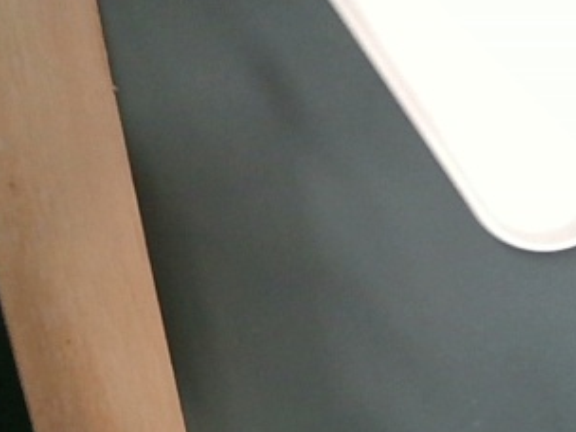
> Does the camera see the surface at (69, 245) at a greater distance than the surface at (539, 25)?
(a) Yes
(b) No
b
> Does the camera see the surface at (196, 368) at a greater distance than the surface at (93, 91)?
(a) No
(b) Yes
b
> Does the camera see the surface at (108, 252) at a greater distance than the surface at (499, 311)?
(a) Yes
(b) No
b
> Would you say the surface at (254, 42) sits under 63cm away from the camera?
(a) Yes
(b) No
a
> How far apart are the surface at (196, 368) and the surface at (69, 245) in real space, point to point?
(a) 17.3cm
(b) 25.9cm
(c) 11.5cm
b
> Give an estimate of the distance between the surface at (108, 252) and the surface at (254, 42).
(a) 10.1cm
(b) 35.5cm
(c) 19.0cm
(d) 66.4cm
c
